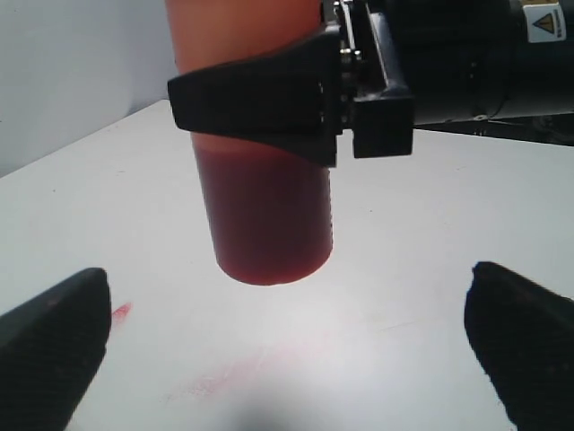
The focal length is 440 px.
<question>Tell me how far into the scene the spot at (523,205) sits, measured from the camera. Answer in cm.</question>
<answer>47.0 cm</answer>
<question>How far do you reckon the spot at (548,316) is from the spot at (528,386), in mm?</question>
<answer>16 mm</answer>
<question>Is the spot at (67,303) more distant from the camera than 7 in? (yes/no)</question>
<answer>no</answer>
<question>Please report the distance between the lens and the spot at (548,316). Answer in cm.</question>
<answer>8.2 cm</answer>
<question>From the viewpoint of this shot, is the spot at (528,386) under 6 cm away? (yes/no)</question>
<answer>no</answer>
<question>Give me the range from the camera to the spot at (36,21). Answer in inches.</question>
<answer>21.5 in</answer>
